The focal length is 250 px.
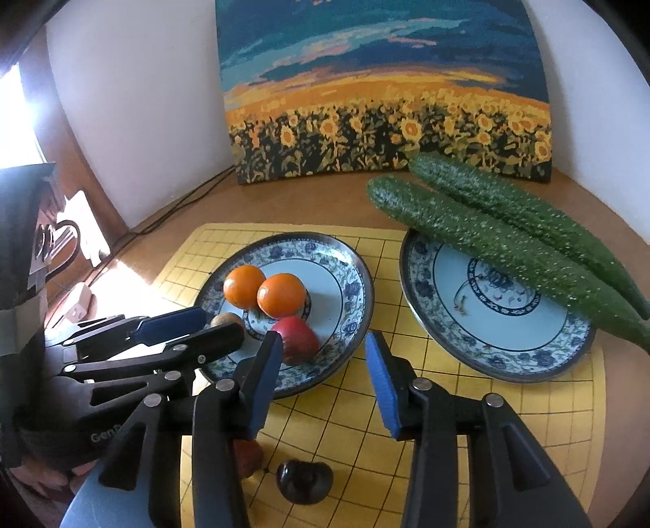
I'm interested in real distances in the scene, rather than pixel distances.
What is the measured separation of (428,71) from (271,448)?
0.408 m

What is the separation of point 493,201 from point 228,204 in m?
0.340

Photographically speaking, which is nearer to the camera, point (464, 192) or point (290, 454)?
point (290, 454)

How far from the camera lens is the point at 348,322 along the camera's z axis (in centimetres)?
16.3

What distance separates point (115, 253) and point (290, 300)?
44.7cm

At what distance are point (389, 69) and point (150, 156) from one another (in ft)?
1.461

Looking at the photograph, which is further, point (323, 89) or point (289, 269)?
point (323, 89)

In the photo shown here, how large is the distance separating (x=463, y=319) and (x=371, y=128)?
0.261 meters

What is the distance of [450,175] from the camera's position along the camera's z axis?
182 millimetres

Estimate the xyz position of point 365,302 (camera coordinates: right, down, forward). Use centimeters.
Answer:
(2.5, 1.9, 16.1)

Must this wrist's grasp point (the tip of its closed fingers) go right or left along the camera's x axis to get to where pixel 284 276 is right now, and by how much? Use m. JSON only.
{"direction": "left", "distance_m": 0.029}

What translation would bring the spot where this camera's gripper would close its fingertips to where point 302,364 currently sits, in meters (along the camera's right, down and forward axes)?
(-0.016, 0.022, 0.021)

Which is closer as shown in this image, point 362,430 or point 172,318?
point 362,430

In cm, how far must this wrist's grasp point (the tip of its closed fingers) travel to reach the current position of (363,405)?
4.7

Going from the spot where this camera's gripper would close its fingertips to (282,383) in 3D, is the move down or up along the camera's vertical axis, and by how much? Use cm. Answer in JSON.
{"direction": "down", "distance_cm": 3.1}

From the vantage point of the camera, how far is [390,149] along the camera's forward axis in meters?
0.292

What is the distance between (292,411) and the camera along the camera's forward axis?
13.7cm

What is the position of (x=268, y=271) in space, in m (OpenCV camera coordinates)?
(-0.051, -0.001, 0.217)

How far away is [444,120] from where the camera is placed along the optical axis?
0.249 meters

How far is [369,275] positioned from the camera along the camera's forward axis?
6.81 inches

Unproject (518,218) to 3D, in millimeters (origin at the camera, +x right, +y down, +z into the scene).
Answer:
(146, -41, 144)

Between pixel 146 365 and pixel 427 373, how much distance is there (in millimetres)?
151

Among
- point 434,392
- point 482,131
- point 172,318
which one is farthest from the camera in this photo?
point 482,131

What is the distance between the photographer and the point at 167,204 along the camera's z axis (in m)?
0.436

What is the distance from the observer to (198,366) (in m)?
0.110

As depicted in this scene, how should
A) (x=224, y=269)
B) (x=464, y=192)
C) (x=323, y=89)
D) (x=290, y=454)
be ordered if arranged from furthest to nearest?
(x=323, y=89)
(x=224, y=269)
(x=464, y=192)
(x=290, y=454)

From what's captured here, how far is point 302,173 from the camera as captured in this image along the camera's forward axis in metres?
0.342
